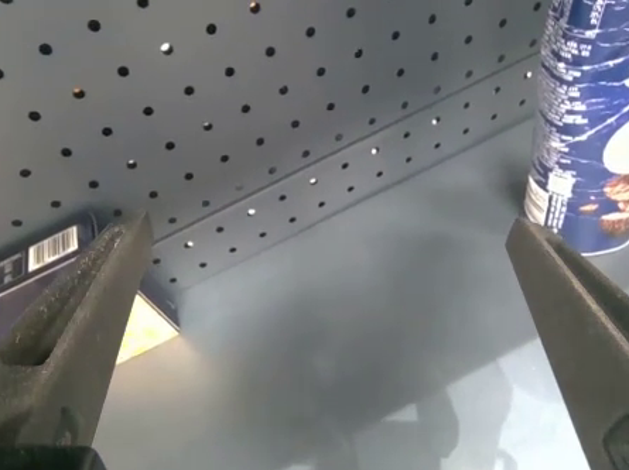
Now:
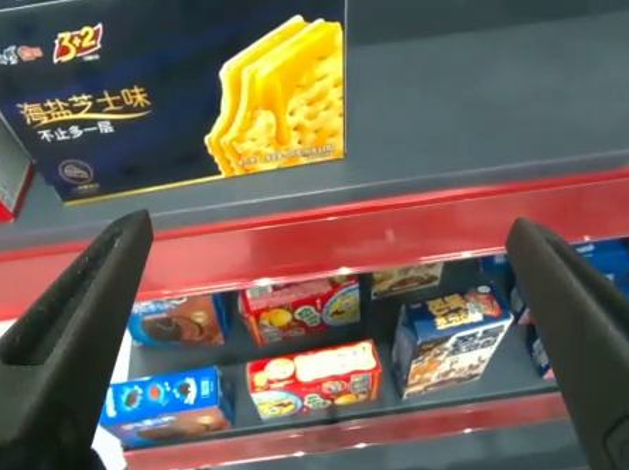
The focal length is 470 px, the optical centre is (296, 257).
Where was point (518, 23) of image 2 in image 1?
[448, 371]
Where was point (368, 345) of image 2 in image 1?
out of view
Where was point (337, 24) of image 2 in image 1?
out of view
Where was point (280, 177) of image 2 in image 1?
out of view
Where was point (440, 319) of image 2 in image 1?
out of view
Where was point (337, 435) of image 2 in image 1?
out of view
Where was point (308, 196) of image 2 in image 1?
out of view
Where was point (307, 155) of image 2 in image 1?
out of view
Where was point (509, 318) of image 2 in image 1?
out of view
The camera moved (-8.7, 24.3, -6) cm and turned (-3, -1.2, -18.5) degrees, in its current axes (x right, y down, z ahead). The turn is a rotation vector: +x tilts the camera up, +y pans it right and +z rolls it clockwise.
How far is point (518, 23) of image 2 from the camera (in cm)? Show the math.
Match in image 1: (448, 371)
Lens distortion: small
With the camera's turn undone = (448, 371) rotated by (3, 1.2, 18.5) degrees = (417, 390)
Parallax in y = 390 - 23 = 367 px
Pixels from centre = 390 - 257 = 133 px
Depth = (focal length * move down - pixels from centre * move ahead) / parallax = (470 * 24.3 - 133 * (-6)) / 367 = (11421 - (-798)) / 367 = 12219 / 367 = 33.3 cm
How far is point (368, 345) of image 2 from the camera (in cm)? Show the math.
Match in image 1: out of view, so can't triangulate
Depth ≈ 52.8 cm
